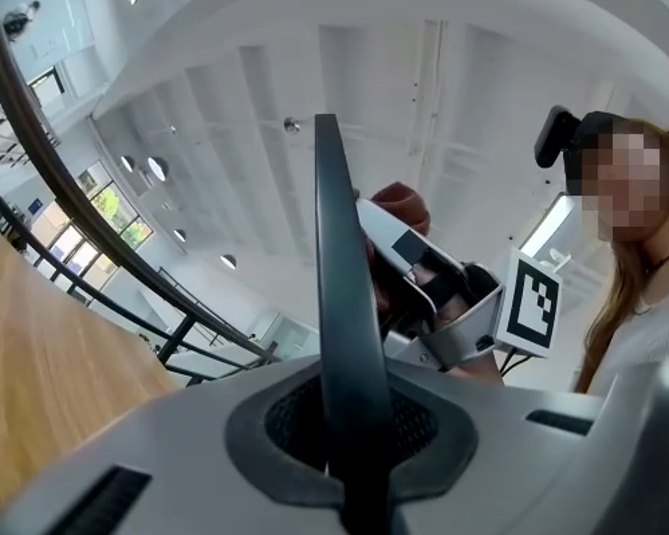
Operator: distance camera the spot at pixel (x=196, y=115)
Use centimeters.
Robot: 328.1 centimeters
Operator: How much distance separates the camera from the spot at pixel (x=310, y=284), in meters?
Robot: 6.204 meters
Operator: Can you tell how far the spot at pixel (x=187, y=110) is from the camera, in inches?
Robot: 127.6 inches
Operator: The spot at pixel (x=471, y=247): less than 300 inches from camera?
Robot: Yep
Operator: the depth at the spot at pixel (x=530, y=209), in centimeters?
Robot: 191.5 centimeters
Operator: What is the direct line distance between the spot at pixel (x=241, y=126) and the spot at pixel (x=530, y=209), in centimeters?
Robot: 488.7 centimeters
